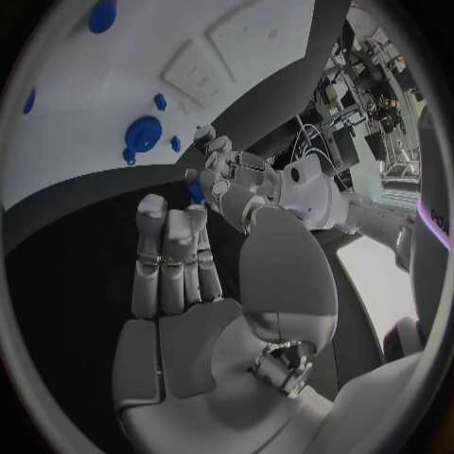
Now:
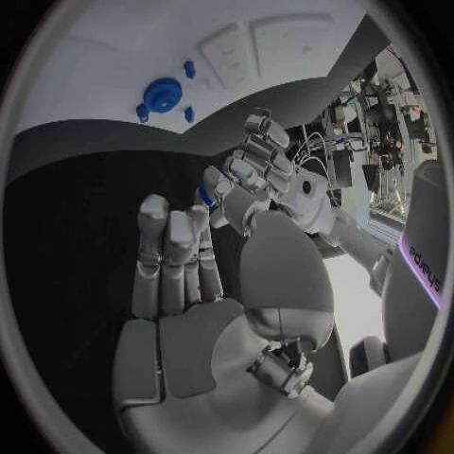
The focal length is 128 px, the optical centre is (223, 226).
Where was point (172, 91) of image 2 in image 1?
[151, 128]
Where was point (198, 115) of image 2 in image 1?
[183, 142]
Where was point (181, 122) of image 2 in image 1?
[169, 154]
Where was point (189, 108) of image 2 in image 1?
[174, 137]
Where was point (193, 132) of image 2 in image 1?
[185, 159]
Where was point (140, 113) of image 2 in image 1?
[126, 157]
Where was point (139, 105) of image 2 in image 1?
[124, 150]
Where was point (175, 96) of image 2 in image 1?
[155, 132]
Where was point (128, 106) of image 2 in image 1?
[114, 154]
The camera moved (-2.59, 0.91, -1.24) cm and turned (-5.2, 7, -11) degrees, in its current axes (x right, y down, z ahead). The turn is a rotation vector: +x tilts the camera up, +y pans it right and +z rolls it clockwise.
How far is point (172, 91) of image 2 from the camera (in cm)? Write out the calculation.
In image 1: (151, 128)
Lens distortion: too large to triangulate
Depth ≈ 13.6 cm
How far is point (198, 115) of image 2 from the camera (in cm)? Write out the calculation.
In image 1: (183, 142)
Lens distortion: too large to triangulate
Depth ≈ 25.5 cm
